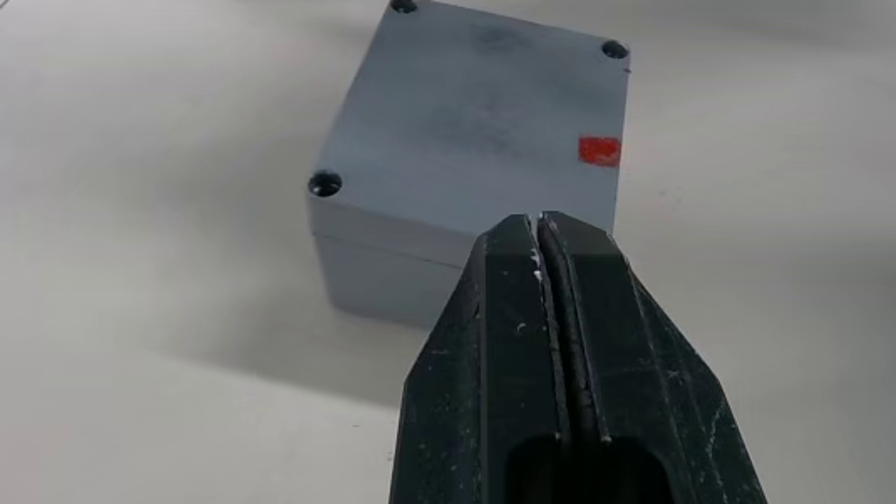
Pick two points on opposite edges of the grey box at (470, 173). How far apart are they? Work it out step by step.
Physical size ≈ 7.2 cm
Endpoints: (325, 143), (616, 203)
Size in the image = √((616 - 325)² + (203 - 143)²) = 297 px
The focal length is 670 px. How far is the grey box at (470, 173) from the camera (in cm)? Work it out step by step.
Depth = focal length · physical size / size in the image = 670 · 7.2 / 297 = 16.2 cm
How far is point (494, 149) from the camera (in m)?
0.165
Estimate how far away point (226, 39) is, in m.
0.264
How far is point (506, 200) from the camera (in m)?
0.158
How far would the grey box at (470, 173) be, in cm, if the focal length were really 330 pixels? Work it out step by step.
Depth = focal length · physical size / size in the image = 330 · 7.2 / 297 = 8.0 cm
